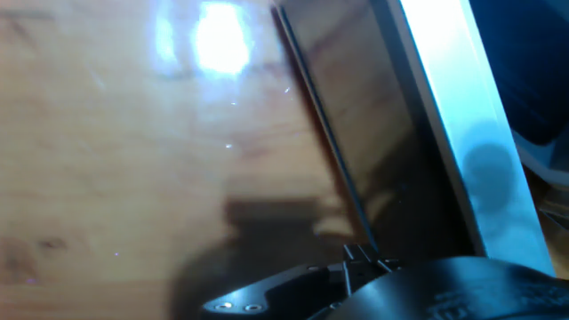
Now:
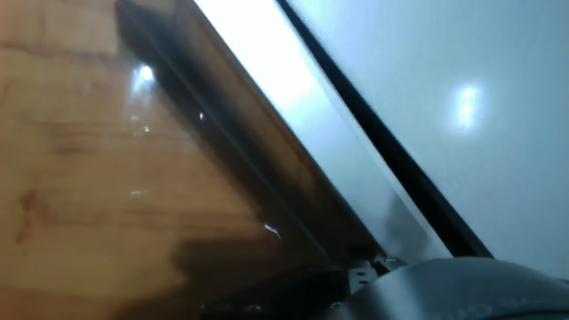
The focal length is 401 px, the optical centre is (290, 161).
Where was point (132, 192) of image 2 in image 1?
[313, 185]
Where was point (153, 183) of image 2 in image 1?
[330, 173]
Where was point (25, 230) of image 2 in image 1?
[233, 234]
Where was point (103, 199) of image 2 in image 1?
[291, 195]
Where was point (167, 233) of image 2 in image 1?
[350, 217]
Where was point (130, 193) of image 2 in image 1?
[312, 186]
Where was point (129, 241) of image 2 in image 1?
[319, 229]
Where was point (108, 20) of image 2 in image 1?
[267, 29]
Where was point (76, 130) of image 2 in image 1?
[258, 138]
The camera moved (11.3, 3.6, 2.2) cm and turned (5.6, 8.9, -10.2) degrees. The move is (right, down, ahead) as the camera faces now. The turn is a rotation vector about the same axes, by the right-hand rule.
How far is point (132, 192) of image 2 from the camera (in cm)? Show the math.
In image 1: (313, 185)
Lens distortion: small
Corrected for the turn = (313, 185) rotated by (-5.6, -8.9, 10.2) degrees = (243, 223)
Disparity in x = 243 - 132 = 111 px
Pixels from centre = 243 - 290 = -47 px
Depth = (focal length * move right - pixels from centre * move ahead) / disparity = (401 * 11.3 - (-47) * 2.2) / 111 = (4531.3 - (-103.4)) / 111 = 4634.7 / 111 = 41.8 cm
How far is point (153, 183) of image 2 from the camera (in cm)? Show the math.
In image 1: (330, 173)
Lens distortion: small
Corrected for the turn = (330, 173) rotated by (-5.6, -8.9, 10.2) degrees = (262, 214)
Disparity in x = 262 - 153 = 109 px
Pixels from centre = 262 - 290 = -28 px
Depth = (focal length * move right - pixels from centre * move ahead) / disparity = (401 * 11.3 - (-28) * 2.2) / 109 = (4531.3 - (-61.6)) / 109 = 4592.9 / 109 = 42.1 cm
